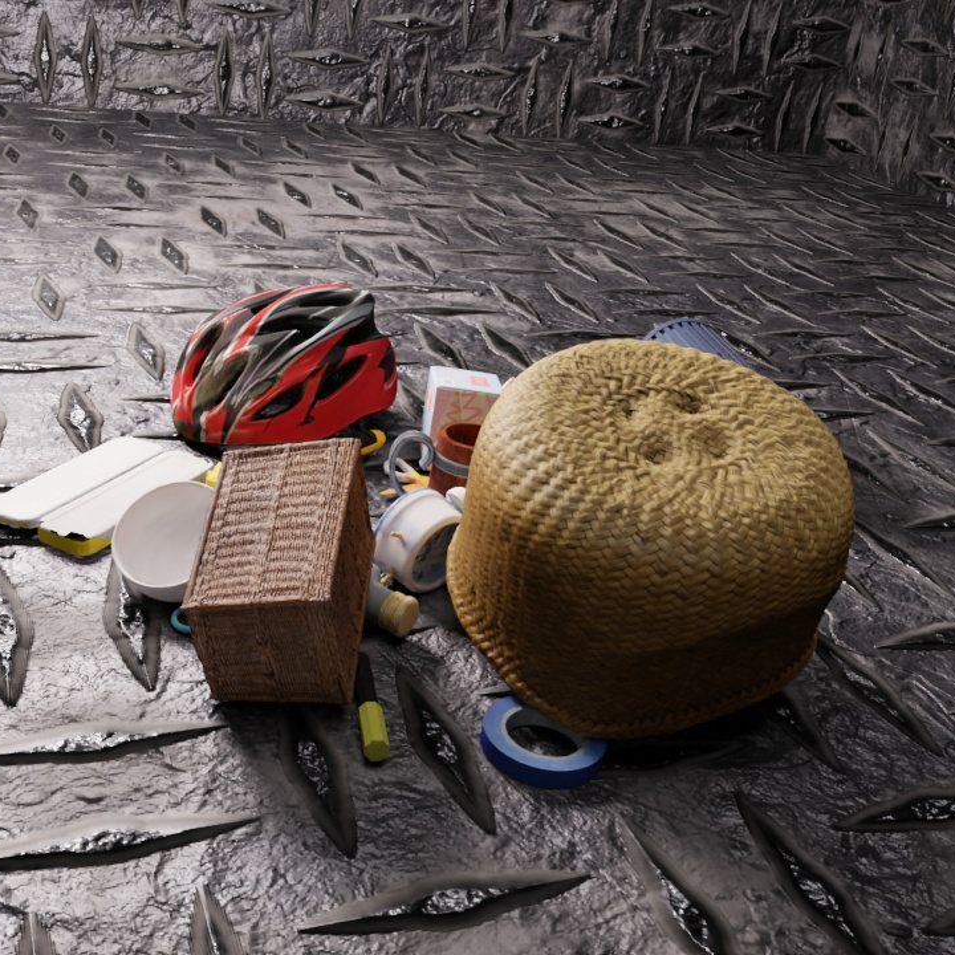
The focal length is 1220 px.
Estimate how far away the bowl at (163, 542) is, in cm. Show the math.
Edges: (191, 480), (155, 600)
Actual span parallel to the image plane: about 10.7 cm
Apparent span = sqrt((191 - 155)^2 + (600 - 480)^2) = 125 px
Distance = focal length * actual span / apparent span = 1220 * 10.7 / 125 = 104.4 cm
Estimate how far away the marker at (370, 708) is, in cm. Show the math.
Edges: (363, 652), (378, 764)
Actual span parallel to the image plane: about 8.7 cm
Apparent span = sqrt((378 - 363)^2 + (764 - 652)^2) = 113 px
Distance = focal length * actual span / apparent span = 1220 * 8.7 / 113 = 93.9 cm
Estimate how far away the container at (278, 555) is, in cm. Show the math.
Edges: (283, 444), (283, 704)
Actual span parallel to the image plane: about 20.3 cm
Apparent span = 704 - 444 = 260 px
Distance = focal length * actual span / apparent span = 1220 * 20.3 / 260 = 95.3 cm
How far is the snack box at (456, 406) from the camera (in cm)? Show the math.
Edges: (425, 390), (502, 390)
Actual span parallel to the image plane: about 8.4 cm
Apparent span = 502 - 425 = 77 px
Distance = focal length * actual span / apparent span = 1220 * 8.4 / 77 = 133.1 cm
